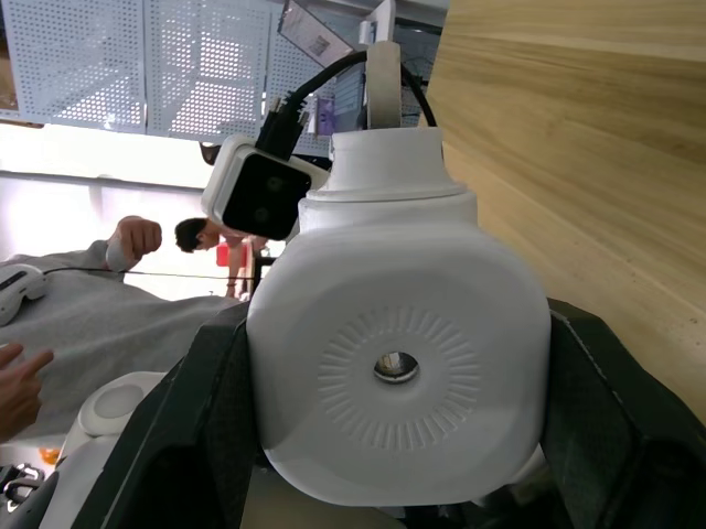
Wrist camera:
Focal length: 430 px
Quick one: depth of point (538, 367)?
8.0 centimetres
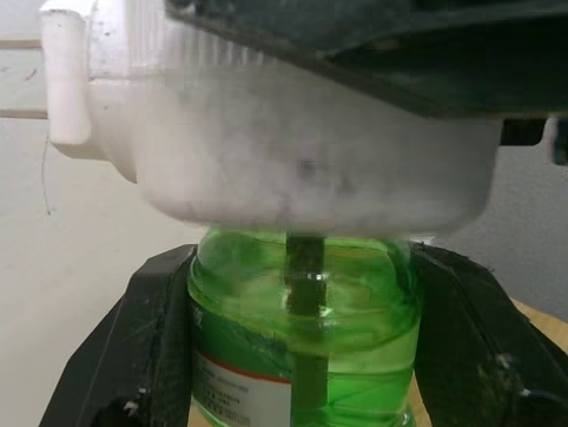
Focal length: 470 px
Quick one: depth of point (284, 313)?
7.1 centimetres
